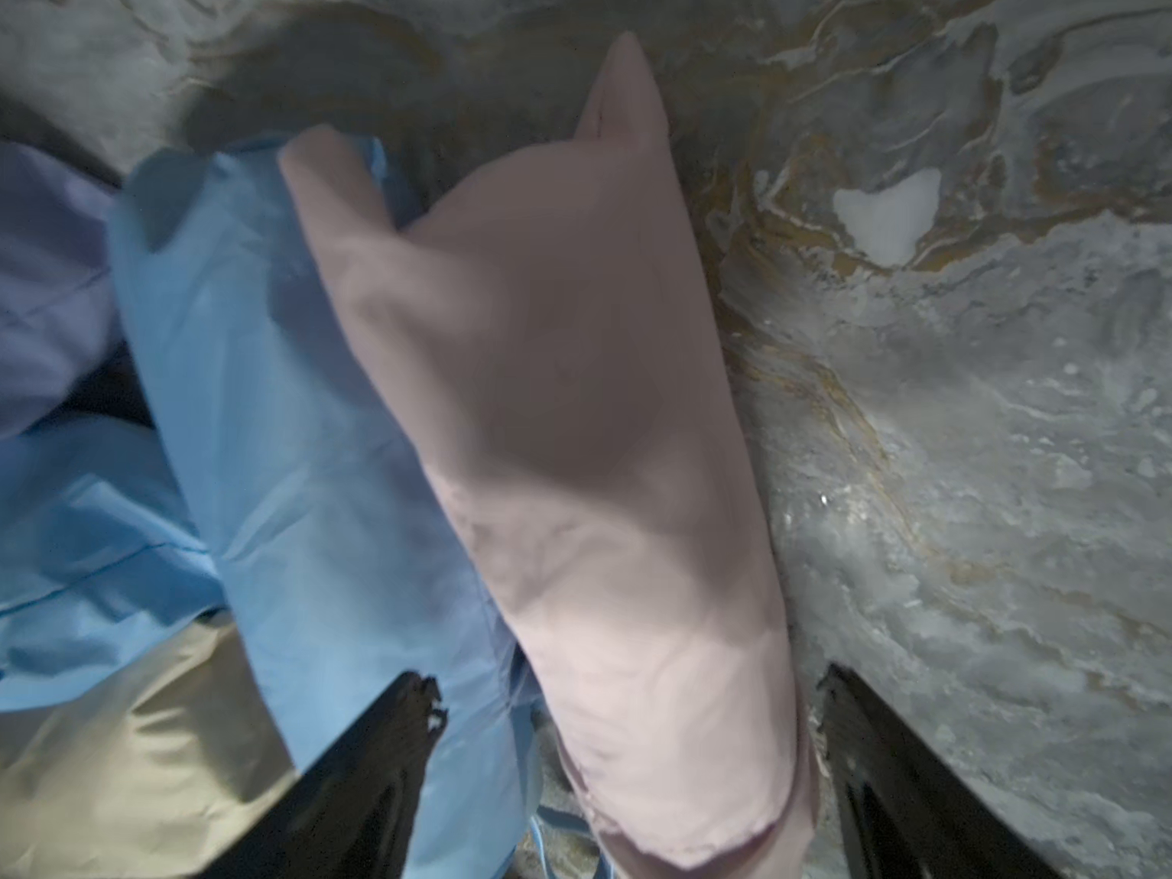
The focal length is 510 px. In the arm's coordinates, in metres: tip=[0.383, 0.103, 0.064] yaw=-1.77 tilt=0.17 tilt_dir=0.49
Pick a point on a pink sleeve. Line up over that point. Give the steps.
Pink sleeve: pixel (577, 437)
Spot straight below the gripper: (634, 691)
Gap right in the picture ~ -0.010 m
Gap up in the picture ~ 0.049 m
Picture right, in the arm's axes = (cos(yaw), sin(yaw)) = (cos(-1.77), sin(-1.77)) = (-0.198, -0.980)
Picture up, in the arm's axes = (-sin(yaw), cos(yaw)) = (0.980, -0.198)
Move = gap right * picture right + gap up * picture up = -0.010 * (-0.198, -0.980) + 0.049 * (0.980, -0.198) = (0.050, 0.000) m
New position = tip + move = (0.383, 0.103) + (0.050, 0.000) = (0.433, 0.103) m
Distance to move = sqrt(0.050**2 + 0.000**2) = 0.050 m
Lined up before moving (within 0.02 m)? 0.050 >= 0.02, so no
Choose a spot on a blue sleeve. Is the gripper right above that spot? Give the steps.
Blue sleeve: pixel (298, 437)
Spot straight below the gripper: (634, 691)
Gap right in the picture ~ -0.062 m
Gap up in the picture ~ 0.045 m
Picture right, in the arm's axes = (cos(yaw), sin(yaw)) = (cos(-1.77), sin(-1.77)) = (-0.198, -0.980)
Picture up, in the arm's axes = (-sin(yaw), cos(yaw)) = (0.980, -0.198)
Move = gap right * picture right + gap up * picture up = -0.062 * (-0.198, -0.980) + 0.045 * (0.980, -0.198) = (0.056, 0.052) m
New position = tip + move = (0.383, 0.103) + (0.056, 0.052) = (0.439, 0.155) m
Distance to move = sqrt(0.056**2 + 0.052**2) = 0.076 m
Lined up (within 0.02 m)? 0.076 >= 0.02, so no
